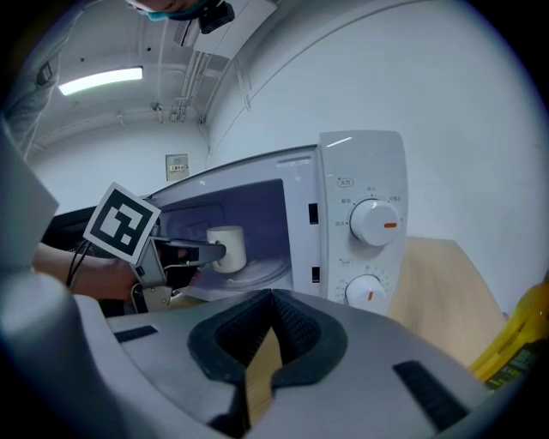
1. Does the turntable plate at x=262, y=269 sit beyond the 10 centimetres mark from the camera? Return a boolean.
true
2. What is the depth value of the spot at pixel x=237, y=207? Don't use digits.
forty-five centimetres
3. From where this photo was taken, how far away is the spot at pixel x=165, y=216? Don't use digits.
twenty-four centimetres
